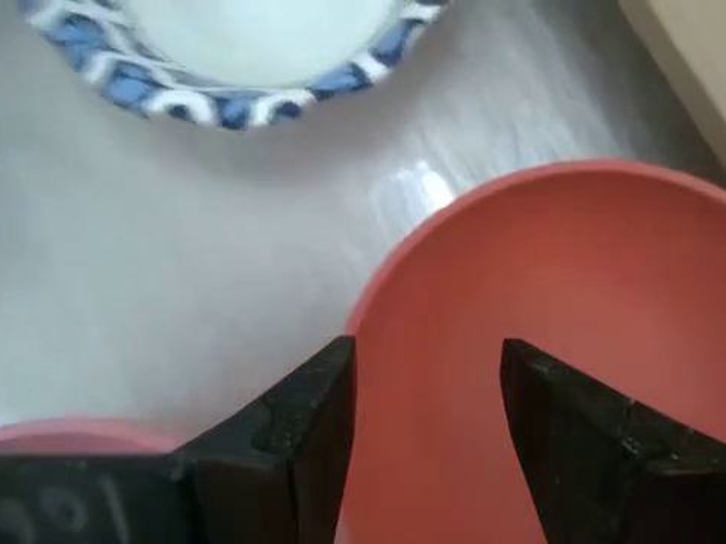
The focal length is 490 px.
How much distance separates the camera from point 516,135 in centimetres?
22.4

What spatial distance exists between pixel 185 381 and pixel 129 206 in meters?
0.085

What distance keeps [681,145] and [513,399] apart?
0.608 ft

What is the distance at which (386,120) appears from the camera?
0.748ft

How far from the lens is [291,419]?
68 mm

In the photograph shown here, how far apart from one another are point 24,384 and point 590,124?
28.2 cm

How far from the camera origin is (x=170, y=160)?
0.759ft

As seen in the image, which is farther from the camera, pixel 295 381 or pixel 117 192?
pixel 117 192

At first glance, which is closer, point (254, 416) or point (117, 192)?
point (254, 416)

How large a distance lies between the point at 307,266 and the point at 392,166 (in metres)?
0.060

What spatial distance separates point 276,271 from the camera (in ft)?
0.725

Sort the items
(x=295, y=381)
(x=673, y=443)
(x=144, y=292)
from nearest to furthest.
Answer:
(x=673, y=443) < (x=295, y=381) < (x=144, y=292)

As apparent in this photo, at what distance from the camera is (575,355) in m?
0.171

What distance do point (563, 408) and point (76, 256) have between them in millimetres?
224

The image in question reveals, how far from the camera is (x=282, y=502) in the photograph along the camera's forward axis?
5.7cm

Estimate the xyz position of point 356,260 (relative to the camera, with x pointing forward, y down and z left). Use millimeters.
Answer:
(220, -5, 3)

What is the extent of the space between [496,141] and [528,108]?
2.3 cm

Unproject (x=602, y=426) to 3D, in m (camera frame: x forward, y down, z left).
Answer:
(0.064, 0.021, -0.033)

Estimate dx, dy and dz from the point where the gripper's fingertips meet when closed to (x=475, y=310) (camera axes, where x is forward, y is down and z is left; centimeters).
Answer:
(6.1, -0.5, -2.5)

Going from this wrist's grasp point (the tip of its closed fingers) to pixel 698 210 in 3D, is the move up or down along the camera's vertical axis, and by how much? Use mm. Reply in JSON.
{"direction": "up", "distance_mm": 37}

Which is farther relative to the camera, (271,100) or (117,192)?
(117,192)

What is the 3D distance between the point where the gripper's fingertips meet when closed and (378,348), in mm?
43

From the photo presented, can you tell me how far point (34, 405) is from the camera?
0.713ft

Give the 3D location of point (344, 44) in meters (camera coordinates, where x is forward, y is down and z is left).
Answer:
(0.230, -0.108, 0.009)

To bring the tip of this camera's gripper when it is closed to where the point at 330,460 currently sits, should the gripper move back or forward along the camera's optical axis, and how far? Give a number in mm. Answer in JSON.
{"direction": "back", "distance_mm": 27}

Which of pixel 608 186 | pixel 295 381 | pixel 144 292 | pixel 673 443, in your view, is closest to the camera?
pixel 673 443

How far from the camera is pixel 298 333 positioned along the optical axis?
216 mm
